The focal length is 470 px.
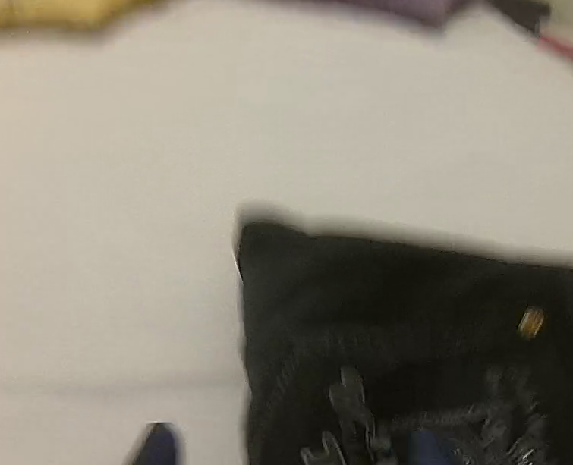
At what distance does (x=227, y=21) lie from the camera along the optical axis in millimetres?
641

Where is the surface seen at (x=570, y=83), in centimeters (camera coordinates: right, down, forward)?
(45.1, -26.5, 64.0)

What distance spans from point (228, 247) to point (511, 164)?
0.278m

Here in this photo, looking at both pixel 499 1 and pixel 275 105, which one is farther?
pixel 499 1

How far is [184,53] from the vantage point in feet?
1.757

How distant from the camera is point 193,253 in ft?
0.926

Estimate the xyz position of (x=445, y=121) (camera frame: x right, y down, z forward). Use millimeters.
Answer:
(157, -116, 448)

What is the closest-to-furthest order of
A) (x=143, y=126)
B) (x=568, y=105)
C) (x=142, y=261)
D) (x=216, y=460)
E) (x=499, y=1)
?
(x=216, y=460)
(x=142, y=261)
(x=143, y=126)
(x=568, y=105)
(x=499, y=1)

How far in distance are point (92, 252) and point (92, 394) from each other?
0.102m

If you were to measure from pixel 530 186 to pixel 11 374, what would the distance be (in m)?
0.414

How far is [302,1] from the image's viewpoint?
76.3 cm

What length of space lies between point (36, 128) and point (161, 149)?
5.65 inches

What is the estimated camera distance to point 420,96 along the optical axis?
48.5 centimetres

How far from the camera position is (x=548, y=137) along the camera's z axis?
1.516ft

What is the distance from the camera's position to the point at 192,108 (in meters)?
0.422

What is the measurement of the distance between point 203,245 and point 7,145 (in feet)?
0.800

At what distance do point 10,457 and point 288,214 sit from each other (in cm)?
22.3

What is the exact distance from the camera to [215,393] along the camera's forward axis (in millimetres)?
213

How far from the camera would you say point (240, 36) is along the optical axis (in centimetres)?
59.0

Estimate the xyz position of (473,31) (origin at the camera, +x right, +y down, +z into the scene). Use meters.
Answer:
(0.330, -0.381, 0.758)

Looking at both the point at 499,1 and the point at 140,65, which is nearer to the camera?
the point at 140,65

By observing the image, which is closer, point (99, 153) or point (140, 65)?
point (99, 153)

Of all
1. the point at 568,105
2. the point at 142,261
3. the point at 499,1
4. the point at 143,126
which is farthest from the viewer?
the point at 499,1
